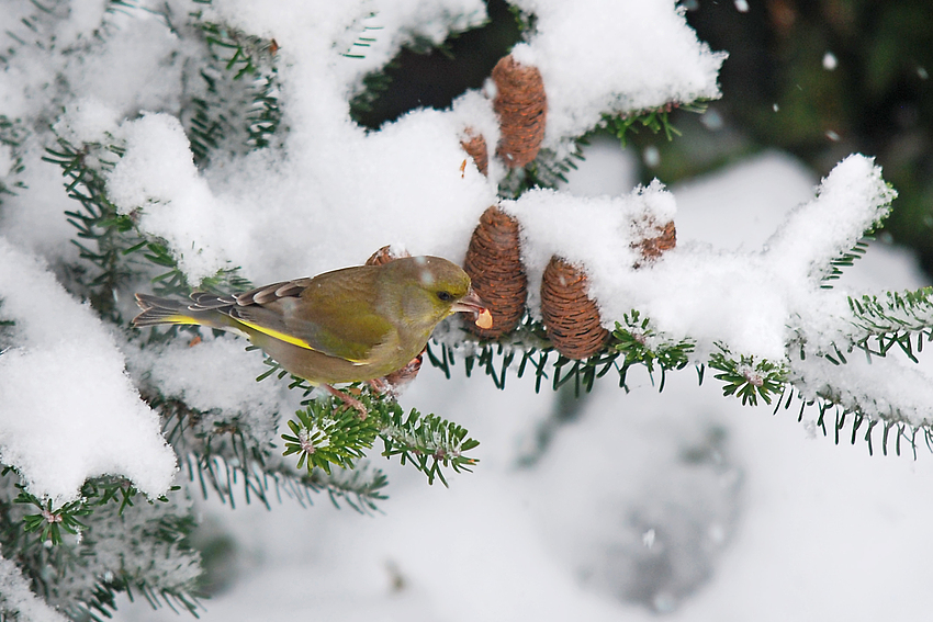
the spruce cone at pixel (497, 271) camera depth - 36.4 centimetres
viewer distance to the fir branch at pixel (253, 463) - 45.1 centimetres
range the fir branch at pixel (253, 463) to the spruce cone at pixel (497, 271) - 17.1 centimetres
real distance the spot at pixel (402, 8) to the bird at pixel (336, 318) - 14.6 centimetres
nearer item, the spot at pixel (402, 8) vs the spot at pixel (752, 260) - the spot at pixel (752, 260)
